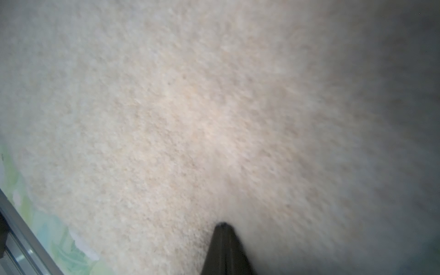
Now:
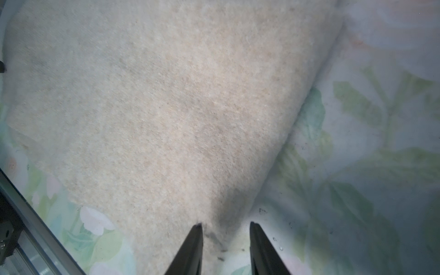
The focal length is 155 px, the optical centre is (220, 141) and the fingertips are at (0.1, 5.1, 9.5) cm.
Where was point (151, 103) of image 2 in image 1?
[154, 72]
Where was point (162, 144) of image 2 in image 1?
[177, 154]
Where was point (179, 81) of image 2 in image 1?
[209, 30]
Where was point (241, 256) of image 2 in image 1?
out of view
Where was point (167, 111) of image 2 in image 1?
[183, 94]
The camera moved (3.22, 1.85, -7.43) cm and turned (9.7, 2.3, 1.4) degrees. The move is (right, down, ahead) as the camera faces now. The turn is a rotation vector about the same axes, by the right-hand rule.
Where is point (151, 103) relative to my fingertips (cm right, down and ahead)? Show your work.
In image 1: (154, 72)
Lens distortion: small
Corrected for the turn = (154, 72) rotated by (-9.7, -2.3, -1.4) degrees = (149, 102)
Disparity in x = 149 - 151 = -2 px, too small to triangulate
Depth ≈ 14.6 cm
Right of the camera ≈ -6.6 cm
Down from the camera ≈ -3.3 cm
From the fingertips = (right, down, depth) - fingertips = (-6.6, -3.3, 14.6) - (0.1, 5.1, 9.5) = (-6.7, -8.4, 5.1) cm
Would closing now pinch that exact spot? no
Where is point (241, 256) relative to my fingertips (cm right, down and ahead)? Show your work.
In image 1: out of view, so can't triangulate
Depth ≈ 14.1 cm
Right of the camera ≈ 1.9 cm
Down from the camera ≈ 9.8 cm
From the fingertips = (right, down, depth) - fingertips = (1.9, 9.8, 14.1) - (0.1, 5.1, 9.5) = (1.8, 4.7, 4.6) cm
Would closing now pinch that exact spot? no
